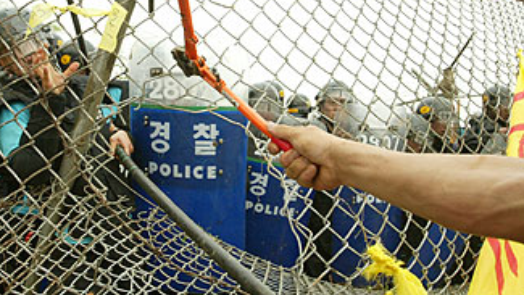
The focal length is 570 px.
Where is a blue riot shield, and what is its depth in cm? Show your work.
Position in the image: (194, 178)
Edge pixels: (187, 110), (203, 289)
Apparent size = √((203 − 187)² + (289 − 110)²) = 180 px
Actual size ≈ 77.6 cm
Distance from the camera = focal length × actual size / apparent size = 570 × 77.6 / 180 = 245.7 cm
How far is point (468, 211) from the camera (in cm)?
91.5
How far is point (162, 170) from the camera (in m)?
2.476
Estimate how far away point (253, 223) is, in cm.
304.8
